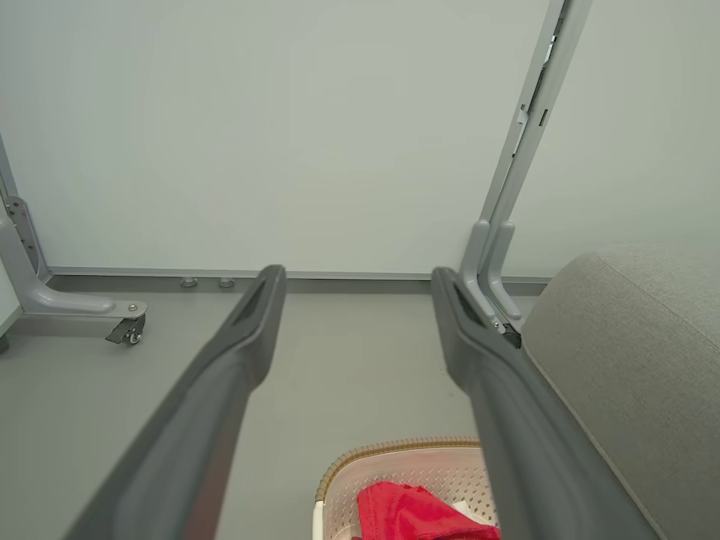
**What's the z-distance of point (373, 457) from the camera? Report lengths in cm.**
Roughly 45.2 cm.

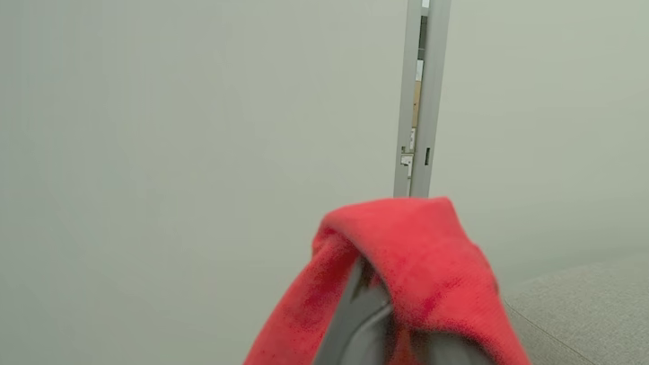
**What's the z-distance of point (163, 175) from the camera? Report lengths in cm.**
Roughly 70.1 cm.

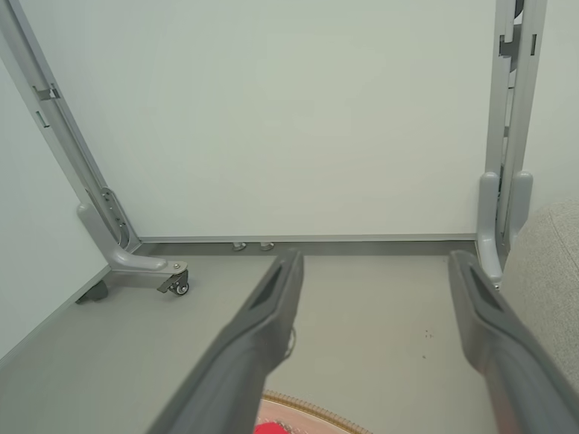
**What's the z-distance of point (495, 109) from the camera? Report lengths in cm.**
Roughly 66.1 cm.

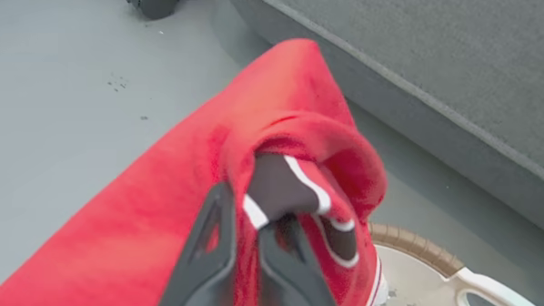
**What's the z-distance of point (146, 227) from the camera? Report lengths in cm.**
Roughly 11.1 cm.

